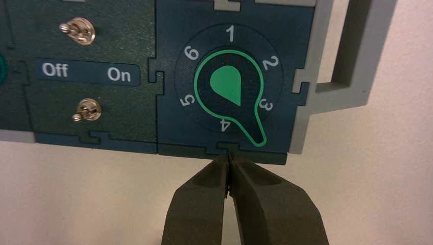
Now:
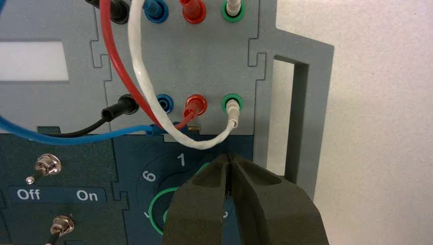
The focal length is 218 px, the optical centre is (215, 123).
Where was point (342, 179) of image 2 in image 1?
[377, 114]
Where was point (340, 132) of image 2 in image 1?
[383, 60]
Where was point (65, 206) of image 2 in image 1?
[94, 88]
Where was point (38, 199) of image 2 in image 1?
[64, 77]
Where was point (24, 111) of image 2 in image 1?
out of view
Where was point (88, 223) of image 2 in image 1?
[117, 110]
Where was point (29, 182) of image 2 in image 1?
[63, 31]
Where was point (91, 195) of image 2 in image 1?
[124, 74]
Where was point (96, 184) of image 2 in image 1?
[130, 60]
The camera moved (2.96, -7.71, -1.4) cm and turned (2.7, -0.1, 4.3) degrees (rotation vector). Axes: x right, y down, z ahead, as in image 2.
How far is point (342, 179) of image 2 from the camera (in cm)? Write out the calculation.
In image 1: (377, 114)
Lens distortion: small
Corrected for the turn = (377, 114) rotated by (-2.7, 0.1, -4.3) degrees = (376, 112)
Shift in y = 112 − 179 = -67 px
Pixels from centre = 112 − 123 = -11 px
Depth = (focal length × move down − pixels from centre × move ahead) / shift = (218 × (-7.71) − (-11) × (-1.4)) / (-67) = (-1680.78 − 15.4) / (-67) = -1696.18 / (-67) = 25.3 cm
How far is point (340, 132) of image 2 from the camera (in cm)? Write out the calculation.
In image 1: (383, 60)
Lens distortion: small
Corrected for the turn = (383, 60) rotated by (-2.7, 0.1, -4.3) degrees = (377, 59)
Shift in y = 59 − 132 = -73 px
Pixels from centre = 59 − 123 = -64 px
Depth = (focal length × move down − pixels from centre × move ahead) / shift = (218 × (-7.71) − (-64) × (-1.4)) / (-73) = (-1680.78 − 89.6) / (-73) = -1770.38 / (-73) = 24.3 cm
